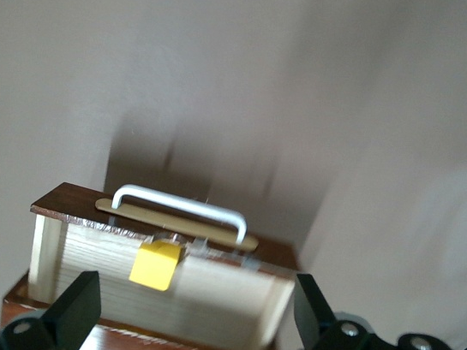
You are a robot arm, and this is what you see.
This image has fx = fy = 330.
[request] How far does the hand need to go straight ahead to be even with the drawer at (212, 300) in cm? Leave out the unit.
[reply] 29
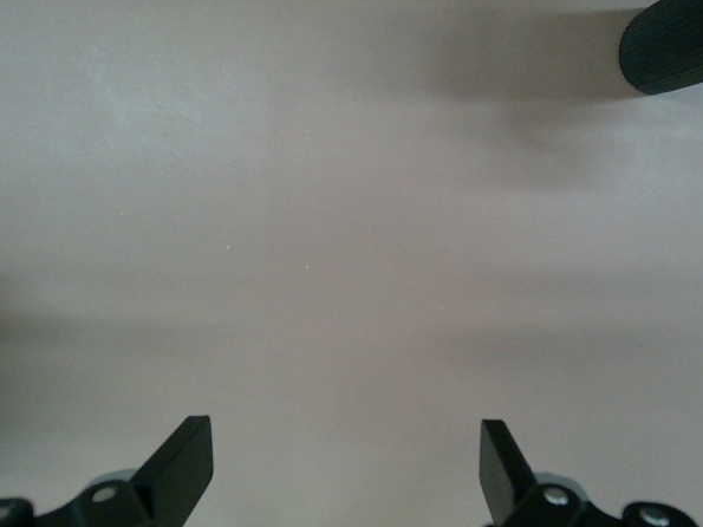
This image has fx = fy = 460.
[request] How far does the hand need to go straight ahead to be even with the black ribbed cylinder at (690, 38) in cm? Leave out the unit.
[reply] 26
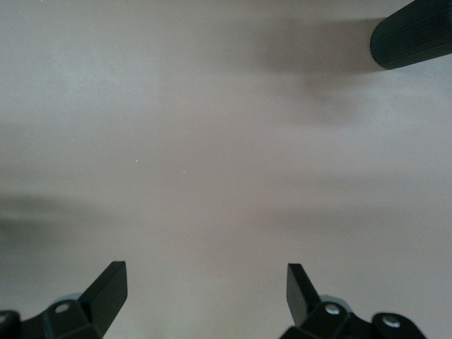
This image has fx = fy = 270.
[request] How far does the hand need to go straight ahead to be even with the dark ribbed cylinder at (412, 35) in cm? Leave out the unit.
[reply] 26
